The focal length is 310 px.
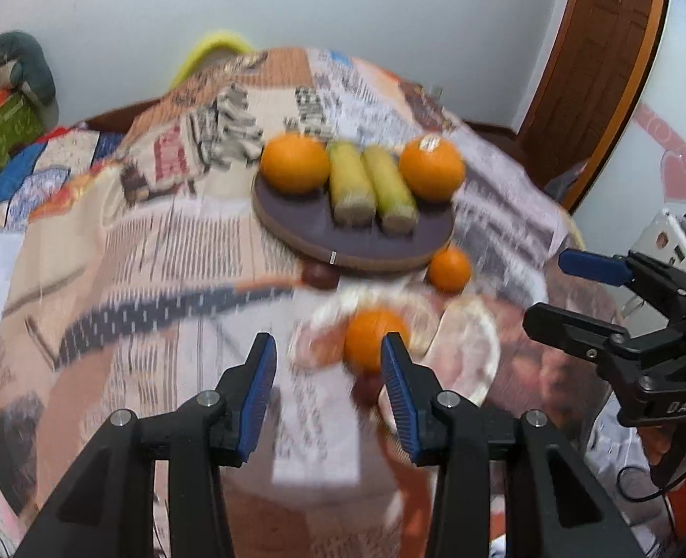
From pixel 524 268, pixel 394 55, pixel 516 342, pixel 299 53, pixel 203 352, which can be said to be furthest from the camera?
pixel 394 55

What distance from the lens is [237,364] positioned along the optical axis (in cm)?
16.9

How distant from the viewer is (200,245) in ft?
0.725

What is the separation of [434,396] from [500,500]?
0.471 feet

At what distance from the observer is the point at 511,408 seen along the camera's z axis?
0.170 metres

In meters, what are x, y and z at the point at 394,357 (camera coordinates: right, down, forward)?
(0.018, 0.027, 0.101)

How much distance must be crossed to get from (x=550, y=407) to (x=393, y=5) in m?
1.714

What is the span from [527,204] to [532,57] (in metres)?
2.151

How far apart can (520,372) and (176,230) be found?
290mm

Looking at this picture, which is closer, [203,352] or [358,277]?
[203,352]

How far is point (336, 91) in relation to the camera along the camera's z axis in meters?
0.497

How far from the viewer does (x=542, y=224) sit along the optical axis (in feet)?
1.157

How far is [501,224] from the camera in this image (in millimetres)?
304

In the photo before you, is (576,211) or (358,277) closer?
(358,277)

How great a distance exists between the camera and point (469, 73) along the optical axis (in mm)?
1511

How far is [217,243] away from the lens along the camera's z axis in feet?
0.742

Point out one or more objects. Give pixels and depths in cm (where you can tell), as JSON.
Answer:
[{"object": "dark nut", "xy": [318, 277], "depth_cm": 21.6}, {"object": "wooden door", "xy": [592, 58]}, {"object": "dark round plate", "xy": [315, 227], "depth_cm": 25.0}]

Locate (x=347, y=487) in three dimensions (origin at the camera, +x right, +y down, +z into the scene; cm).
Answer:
(0.4, 11.2, 13.5)
